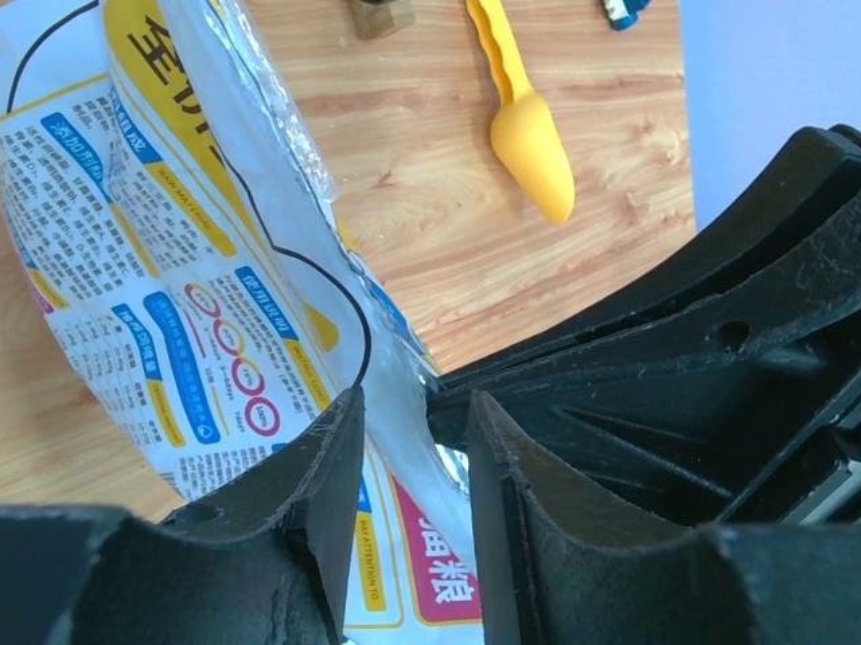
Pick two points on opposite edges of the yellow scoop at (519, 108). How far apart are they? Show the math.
True size ≈ 4.5 cm
Edges: (494, 118), (543, 100)
Size in pixels = √((543 − 494)² + (118 − 100)²) = 52 px
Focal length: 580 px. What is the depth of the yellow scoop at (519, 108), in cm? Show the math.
Depth = focal length × true size ÷ size in pixels = 580 × 4.5 ÷ 52 = 50.2 cm
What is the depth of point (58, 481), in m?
0.346
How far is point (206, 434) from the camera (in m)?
0.250
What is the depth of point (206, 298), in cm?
21.9
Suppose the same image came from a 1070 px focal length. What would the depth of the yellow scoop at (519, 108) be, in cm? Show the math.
Depth = focal length × true size ÷ size in pixels = 1070 × 4.5 ÷ 52 = 92.6 cm
